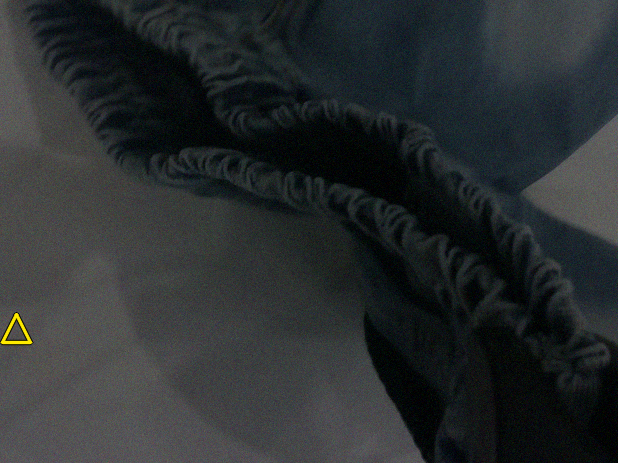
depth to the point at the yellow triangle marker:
24.8 cm
